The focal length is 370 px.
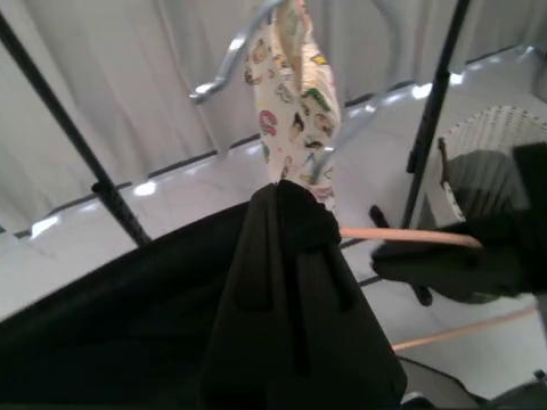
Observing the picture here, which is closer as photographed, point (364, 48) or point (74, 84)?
point (74, 84)

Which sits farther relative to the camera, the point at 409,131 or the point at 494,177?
the point at 409,131

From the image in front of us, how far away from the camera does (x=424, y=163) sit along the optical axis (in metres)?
0.93

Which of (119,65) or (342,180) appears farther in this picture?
(342,180)

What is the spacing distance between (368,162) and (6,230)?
1629 mm

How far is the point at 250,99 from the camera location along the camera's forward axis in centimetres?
163.1

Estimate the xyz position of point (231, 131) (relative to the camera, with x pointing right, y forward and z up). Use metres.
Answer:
(-0.192, 1.698, 0.338)

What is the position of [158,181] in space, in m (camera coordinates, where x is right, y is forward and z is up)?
(-0.526, 1.671, 0.107)

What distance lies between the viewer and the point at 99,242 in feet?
4.93

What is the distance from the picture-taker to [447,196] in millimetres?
934

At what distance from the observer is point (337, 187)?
1.56 m

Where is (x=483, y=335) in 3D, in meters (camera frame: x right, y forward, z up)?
(0.648, 1.179, -0.404)

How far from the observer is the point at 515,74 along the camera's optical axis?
190.0 centimetres

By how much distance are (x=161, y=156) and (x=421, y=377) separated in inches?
51.48

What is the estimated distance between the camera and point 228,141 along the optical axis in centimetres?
171.1

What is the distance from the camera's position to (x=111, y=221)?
156.1 cm

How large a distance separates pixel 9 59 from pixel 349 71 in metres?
1.32

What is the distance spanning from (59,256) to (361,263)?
3.959 ft

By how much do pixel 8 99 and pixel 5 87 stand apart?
2.00 inches

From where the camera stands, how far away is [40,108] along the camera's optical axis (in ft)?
4.21

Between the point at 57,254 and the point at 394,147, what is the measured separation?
1.52 metres

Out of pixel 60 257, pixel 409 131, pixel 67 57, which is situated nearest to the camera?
pixel 67 57

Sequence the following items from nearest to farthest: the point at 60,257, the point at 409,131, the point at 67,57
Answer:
the point at 67,57 < the point at 60,257 < the point at 409,131
